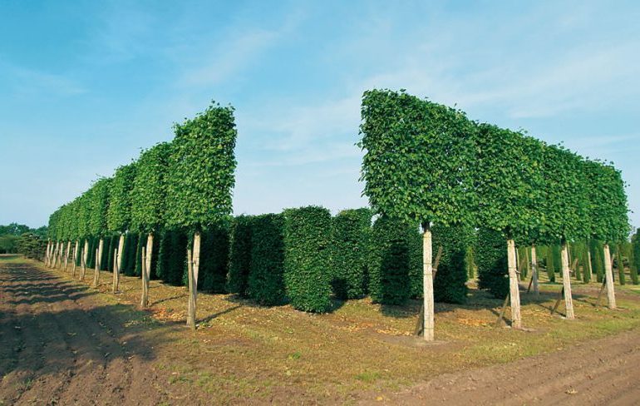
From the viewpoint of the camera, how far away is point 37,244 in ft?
198

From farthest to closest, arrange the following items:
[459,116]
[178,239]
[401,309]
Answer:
[178,239] → [401,309] → [459,116]

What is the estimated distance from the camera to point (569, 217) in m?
12.8

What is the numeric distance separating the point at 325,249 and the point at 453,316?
17.6 feet

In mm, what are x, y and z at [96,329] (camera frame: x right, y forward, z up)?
(-6145, 9945, -3477)

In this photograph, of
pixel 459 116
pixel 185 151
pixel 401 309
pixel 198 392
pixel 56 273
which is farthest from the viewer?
pixel 56 273

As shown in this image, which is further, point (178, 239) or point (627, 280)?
point (627, 280)

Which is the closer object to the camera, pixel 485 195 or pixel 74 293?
pixel 485 195

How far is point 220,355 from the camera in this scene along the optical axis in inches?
302

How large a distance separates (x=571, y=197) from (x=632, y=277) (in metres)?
23.3

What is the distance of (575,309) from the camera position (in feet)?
51.6

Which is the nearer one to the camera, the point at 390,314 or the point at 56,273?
the point at 390,314

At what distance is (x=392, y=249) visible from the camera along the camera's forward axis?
53.2 feet

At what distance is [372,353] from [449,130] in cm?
626

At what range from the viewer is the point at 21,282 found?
2316 centimetres

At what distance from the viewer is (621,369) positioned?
745 centimetres

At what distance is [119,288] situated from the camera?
1961 cm

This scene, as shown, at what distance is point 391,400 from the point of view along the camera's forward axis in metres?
5.55

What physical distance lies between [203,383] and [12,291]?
18.3 m

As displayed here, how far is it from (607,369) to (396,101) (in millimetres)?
7650

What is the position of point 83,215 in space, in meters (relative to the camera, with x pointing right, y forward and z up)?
(-17.45, 26.75, -0.89)

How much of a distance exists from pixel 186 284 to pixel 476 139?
1649 cm

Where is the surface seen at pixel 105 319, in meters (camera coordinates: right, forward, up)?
(-6.70, 11.30, -3.64)
